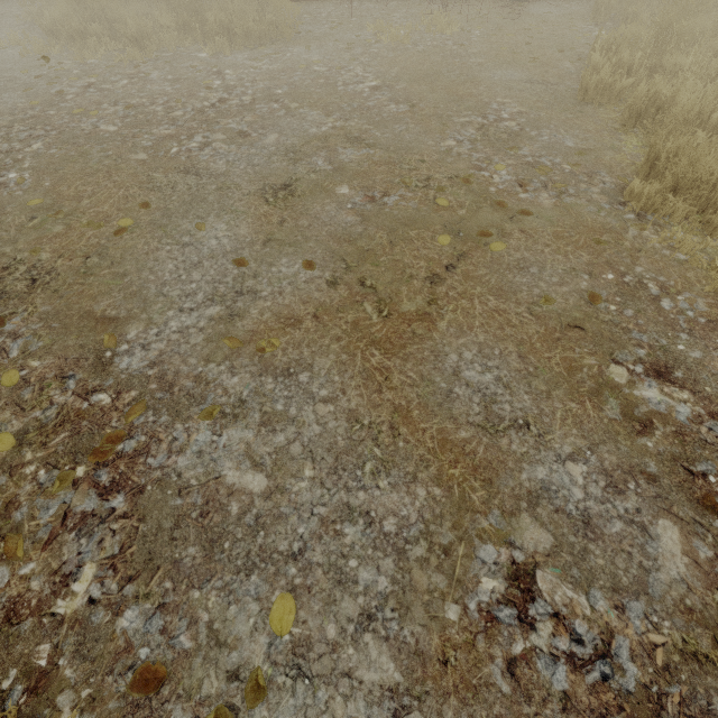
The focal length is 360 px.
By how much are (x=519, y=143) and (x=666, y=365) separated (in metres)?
3.11

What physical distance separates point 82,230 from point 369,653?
386 centimetres

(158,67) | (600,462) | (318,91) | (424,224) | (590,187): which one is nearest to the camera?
(600,462)

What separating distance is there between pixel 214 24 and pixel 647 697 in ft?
30.8

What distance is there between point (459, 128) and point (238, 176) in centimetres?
270

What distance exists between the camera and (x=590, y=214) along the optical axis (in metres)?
3.28

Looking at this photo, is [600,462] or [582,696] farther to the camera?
[600,462]

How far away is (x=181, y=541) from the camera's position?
5.67ft

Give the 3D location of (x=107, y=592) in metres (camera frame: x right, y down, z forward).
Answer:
(-1.13, 1.05, 1.61)

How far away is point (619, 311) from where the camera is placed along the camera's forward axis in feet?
8.46

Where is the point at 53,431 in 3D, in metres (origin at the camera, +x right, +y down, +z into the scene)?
(-1.76, 0.42, 2.07)

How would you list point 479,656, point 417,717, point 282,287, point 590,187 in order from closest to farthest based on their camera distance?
point 417,717
point 479,656
point 282,287
point 590,187

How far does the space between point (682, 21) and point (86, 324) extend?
7440mm

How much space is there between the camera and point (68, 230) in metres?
3.21

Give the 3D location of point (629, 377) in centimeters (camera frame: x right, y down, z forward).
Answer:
(170, 12, 225)

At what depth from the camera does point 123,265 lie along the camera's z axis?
2.92 metres

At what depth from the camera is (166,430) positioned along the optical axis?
2.07 metres

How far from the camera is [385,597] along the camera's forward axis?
1590 mm

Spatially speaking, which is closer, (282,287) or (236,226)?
(282,287)

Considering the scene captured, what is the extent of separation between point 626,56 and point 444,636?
692 cm

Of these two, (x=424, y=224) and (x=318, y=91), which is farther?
(x=318, y=91)

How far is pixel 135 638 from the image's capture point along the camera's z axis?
1513 millimetres

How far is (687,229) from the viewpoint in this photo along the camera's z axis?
3.13m
